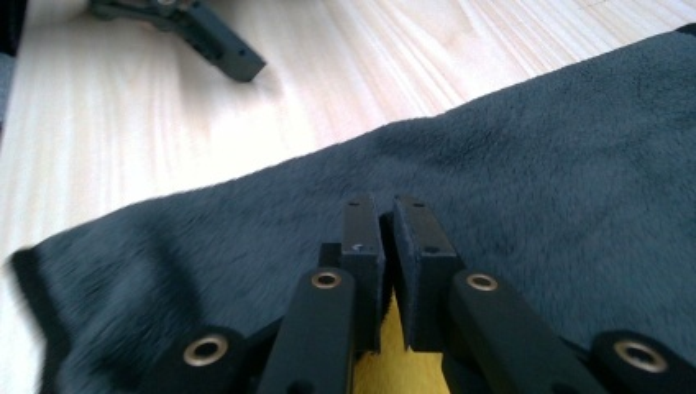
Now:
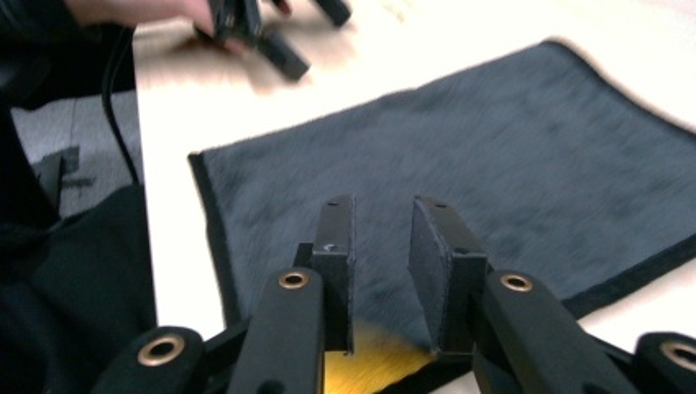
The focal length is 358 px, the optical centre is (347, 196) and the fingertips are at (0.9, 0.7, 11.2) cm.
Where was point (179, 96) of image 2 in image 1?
[75, 110]
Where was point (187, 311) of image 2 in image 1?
out of view
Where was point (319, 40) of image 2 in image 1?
[295, 7]
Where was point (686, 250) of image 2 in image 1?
out of view
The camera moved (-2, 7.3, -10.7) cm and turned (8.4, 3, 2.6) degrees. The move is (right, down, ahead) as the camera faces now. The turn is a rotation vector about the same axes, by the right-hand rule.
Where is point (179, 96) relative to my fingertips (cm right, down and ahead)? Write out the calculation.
In image 1: (75, 110)
Lens distortion: small
With the camera's turn undone = (75, 110) rotated by (-8.4, -3, -2.6) degrees = (48, 175)
Shift in x = 48 - 179 = -131 px
Pixels from centre = 48 - 347 = -299 px
Depth = (focal length * move right - pixels from centre * move ahead) / shift = (358 * (-2) - (-299) * (-10.7)) / (-131) = (-716 - 3199.3) / (-131) = -3915.3 / (-131) = 29.9 cm
Right of the camera ≈ -14.1 cm
Down from the camera ≈ -8.5 cm
From the fingertips = (right, down, depth) - fingertips = (-14.1, -8.5, 29.9) - (0.9, 0.7, 11.2) = (-15.0, -9.2, 18.7) cm
Between the fingers? no
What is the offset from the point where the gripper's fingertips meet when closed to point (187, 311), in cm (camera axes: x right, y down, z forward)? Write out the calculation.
In image 1: out of view, so can't triangulate
Estimated depth ≈ 18.3 cm
Right of the camera = (x - centre x) * depth / focal length = (187 - 347) * 18.3 / 358 = -8.2 cm
Down from the camera = (y - centre y) * depth / focal length = (311 - 196) * 18.3 / 358 = 5.9 cm
From the fingertips = (right, down, depth) - fingertips = (-8.2, 5.9, 18.3) - (0.9, 0.7, 11.2) = (-9.1, 5.2, 7.1) cm
Between the fingers? no
